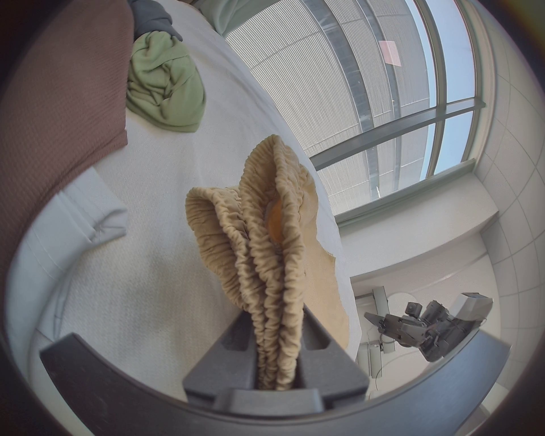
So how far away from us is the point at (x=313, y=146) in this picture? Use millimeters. Looks like 1327 millimeters.
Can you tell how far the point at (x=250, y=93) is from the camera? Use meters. About 0.376 meters from the camera.
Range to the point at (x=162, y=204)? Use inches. Its depth is about 3.6 inches.
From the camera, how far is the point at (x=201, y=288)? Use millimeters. That's 97 millimeters.
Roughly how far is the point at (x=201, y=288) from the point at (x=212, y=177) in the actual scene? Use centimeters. I get 10.6 centimeters.
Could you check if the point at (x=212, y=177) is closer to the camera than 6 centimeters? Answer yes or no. no
